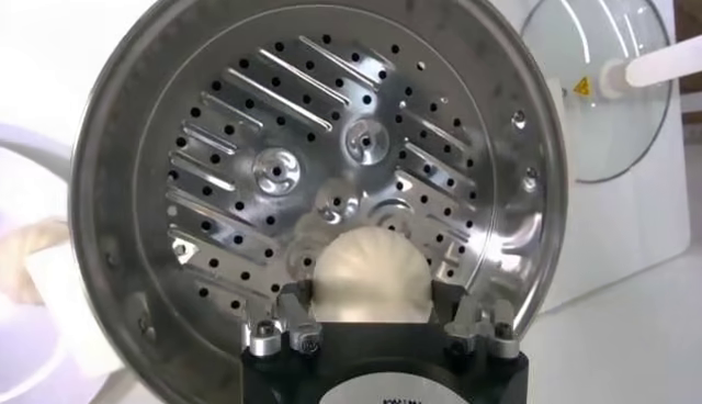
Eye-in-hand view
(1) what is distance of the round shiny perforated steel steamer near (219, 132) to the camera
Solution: 253 millimetres
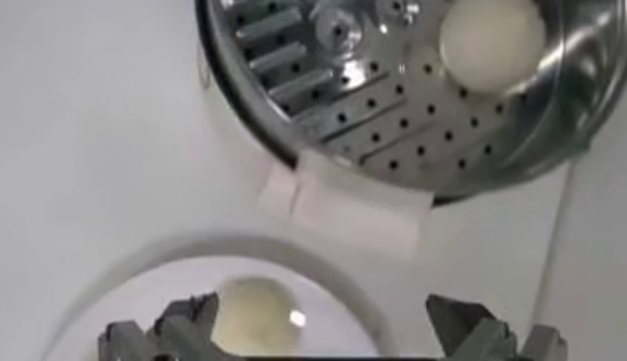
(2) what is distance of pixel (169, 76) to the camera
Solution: 515 millimetres
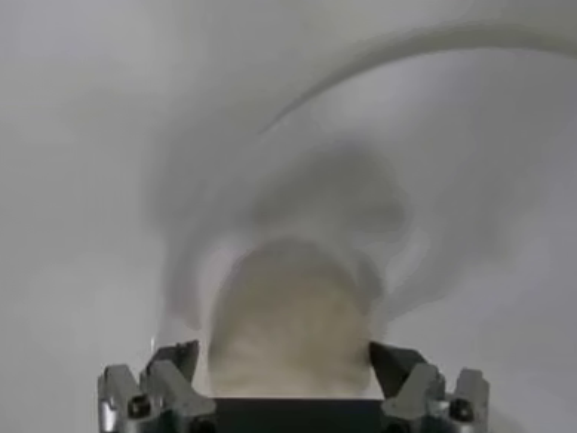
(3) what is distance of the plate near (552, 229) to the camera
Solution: 251 millimetres
